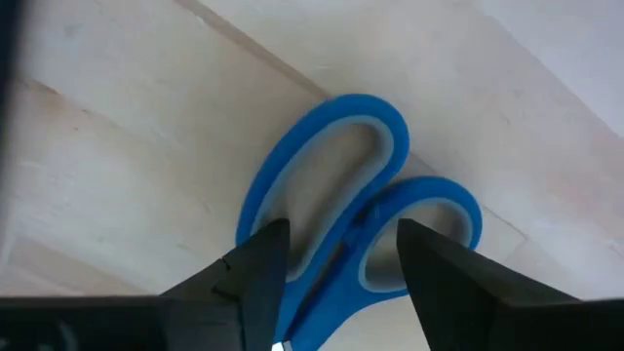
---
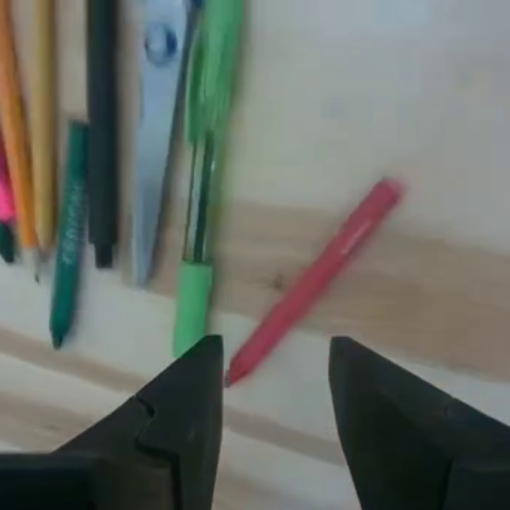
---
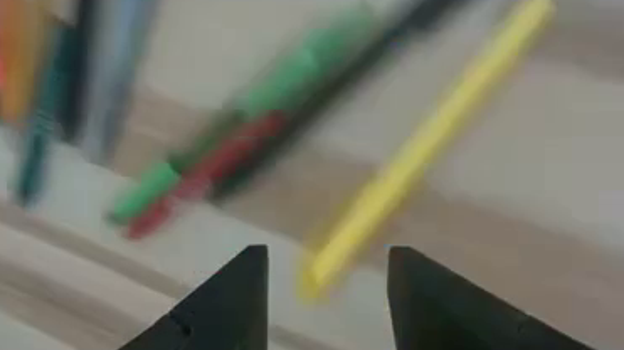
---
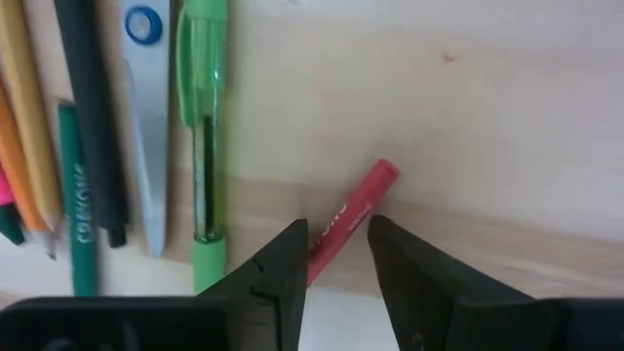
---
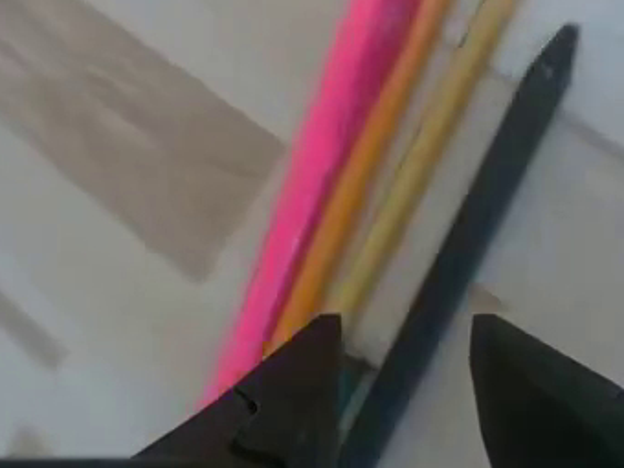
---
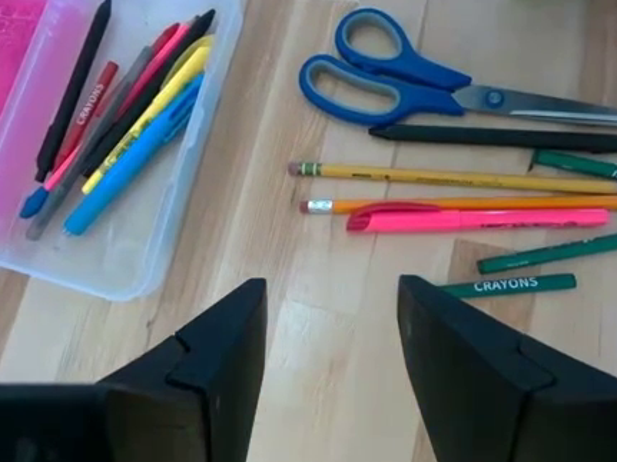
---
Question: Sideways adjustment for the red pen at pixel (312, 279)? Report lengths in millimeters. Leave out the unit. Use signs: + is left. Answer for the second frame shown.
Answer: -15

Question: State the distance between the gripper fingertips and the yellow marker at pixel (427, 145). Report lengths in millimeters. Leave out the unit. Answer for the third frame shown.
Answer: 103

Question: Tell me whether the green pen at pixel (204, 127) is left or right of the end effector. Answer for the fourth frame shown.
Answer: left

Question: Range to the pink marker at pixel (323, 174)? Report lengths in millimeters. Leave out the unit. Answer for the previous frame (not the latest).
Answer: 147

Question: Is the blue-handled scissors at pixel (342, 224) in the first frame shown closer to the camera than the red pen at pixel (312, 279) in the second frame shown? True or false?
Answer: true

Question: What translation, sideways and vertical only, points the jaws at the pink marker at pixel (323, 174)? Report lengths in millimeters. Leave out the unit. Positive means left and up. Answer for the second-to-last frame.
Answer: [+17, +18]

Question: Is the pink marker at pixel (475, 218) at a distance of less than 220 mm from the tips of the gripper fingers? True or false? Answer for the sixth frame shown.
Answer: true

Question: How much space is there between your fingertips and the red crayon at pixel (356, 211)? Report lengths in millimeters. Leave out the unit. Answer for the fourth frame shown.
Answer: 16

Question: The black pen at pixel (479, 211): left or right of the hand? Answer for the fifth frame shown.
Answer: right

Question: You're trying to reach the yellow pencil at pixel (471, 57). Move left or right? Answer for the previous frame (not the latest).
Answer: right

